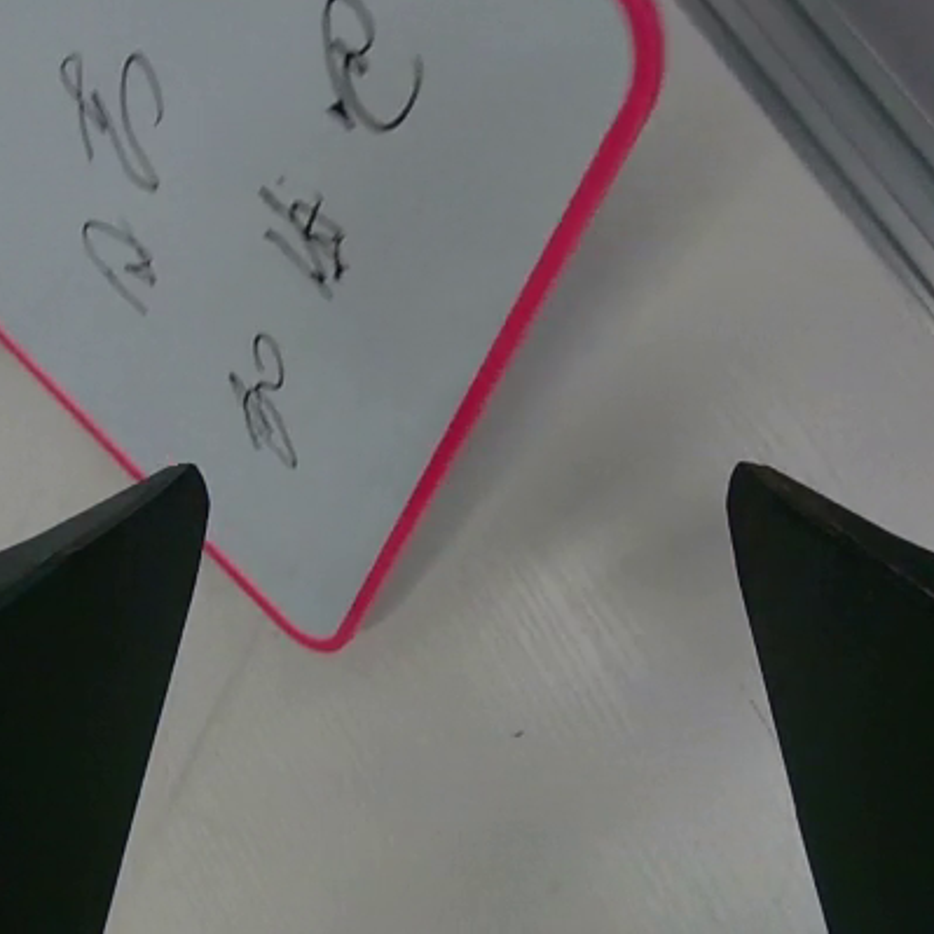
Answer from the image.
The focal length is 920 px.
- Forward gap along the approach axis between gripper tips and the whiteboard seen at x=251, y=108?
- roughly 14.6 cm
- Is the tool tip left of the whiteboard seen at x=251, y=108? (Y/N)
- N
